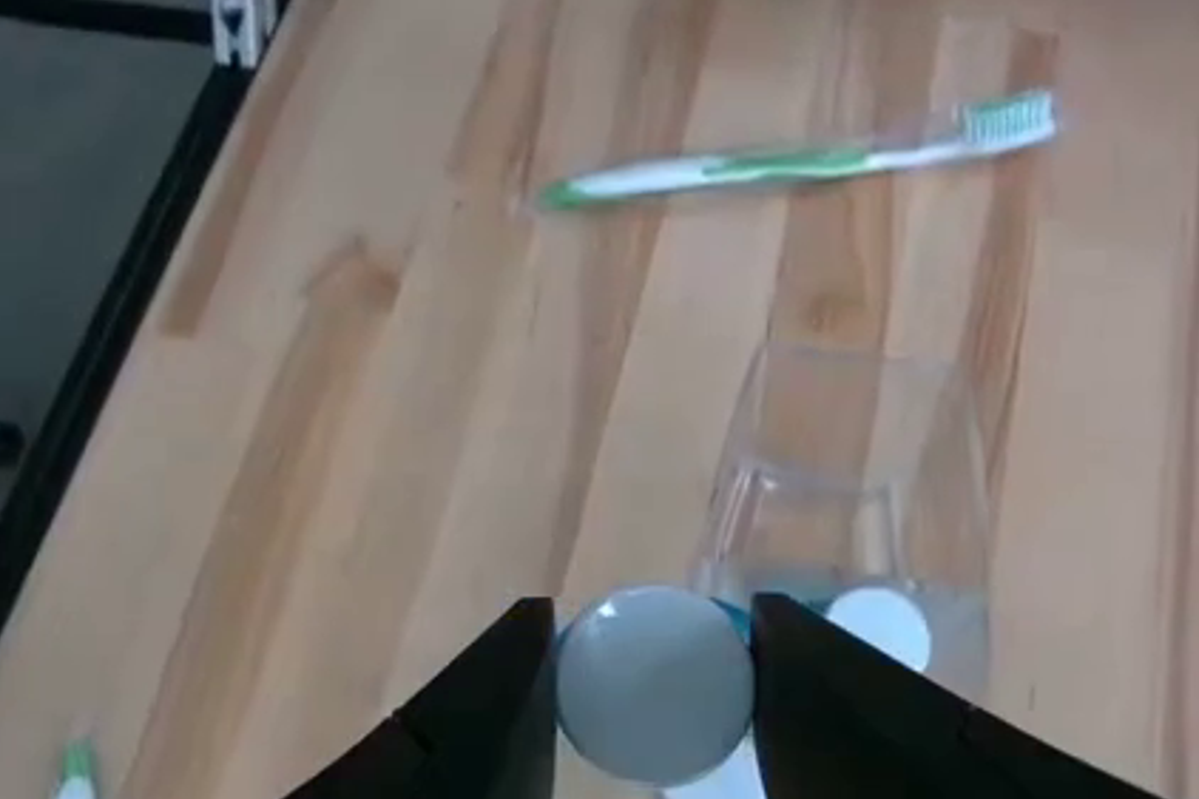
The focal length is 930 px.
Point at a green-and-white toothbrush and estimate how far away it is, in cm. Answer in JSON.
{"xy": [998, 126], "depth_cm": 33.4}
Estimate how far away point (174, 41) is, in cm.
153.5
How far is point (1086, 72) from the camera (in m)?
0.345
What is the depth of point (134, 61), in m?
1.530
